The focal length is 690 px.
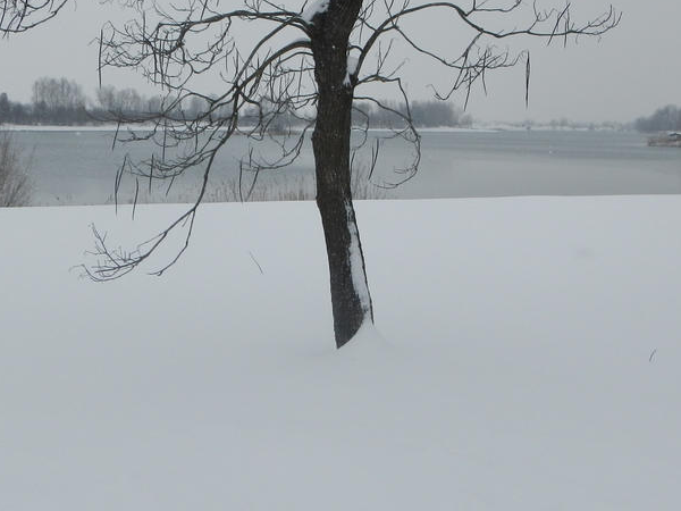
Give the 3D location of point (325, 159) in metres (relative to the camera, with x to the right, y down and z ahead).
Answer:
(-0.10, -0.62, 4.39)

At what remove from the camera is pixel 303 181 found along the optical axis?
19370 mm

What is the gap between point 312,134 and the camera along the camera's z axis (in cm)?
444

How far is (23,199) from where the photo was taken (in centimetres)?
1662

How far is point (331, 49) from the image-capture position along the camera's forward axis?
4269 mm

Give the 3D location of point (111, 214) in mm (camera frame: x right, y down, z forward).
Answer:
(-3599, -668, 11006)

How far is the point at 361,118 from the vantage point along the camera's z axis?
195 inches

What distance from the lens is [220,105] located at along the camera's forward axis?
4228 mm

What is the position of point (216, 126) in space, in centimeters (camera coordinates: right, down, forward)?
(-77, -80, 423)

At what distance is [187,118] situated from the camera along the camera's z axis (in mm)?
4211

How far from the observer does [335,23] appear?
14.0 ft

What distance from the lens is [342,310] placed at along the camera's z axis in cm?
451
